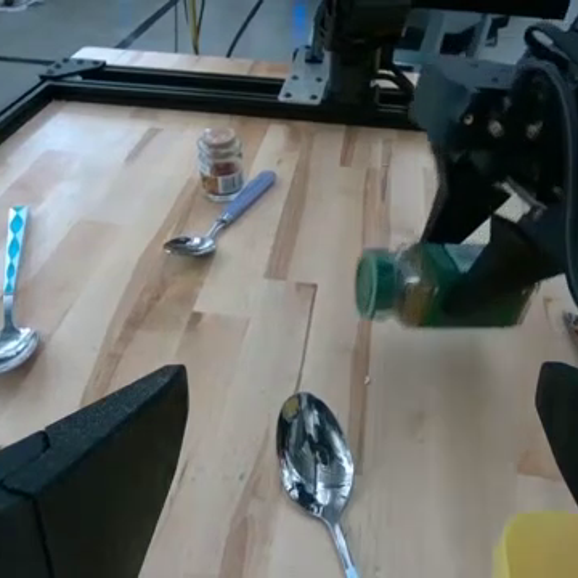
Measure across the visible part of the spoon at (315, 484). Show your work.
Actual size ≈ 3.7 cm
Edges: (283, 486), (352, 483)
Size in pixels = √((352 − 283)² + (486 − 483)²) = 69 px
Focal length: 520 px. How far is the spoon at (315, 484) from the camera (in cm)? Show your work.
Distance from the camera = focal length × actual size ÷ size in pixels = 520 × 3.7 ÷ 69 = 27.9 cm
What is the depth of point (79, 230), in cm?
44.7
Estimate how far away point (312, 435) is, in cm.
28.0
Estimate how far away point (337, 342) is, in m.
0.366
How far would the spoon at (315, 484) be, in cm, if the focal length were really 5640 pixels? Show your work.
Distance from the camera = focal length × actual size ÷ size in pixels = 5640 × 3.7 ÷ 69 = 302.4 cm
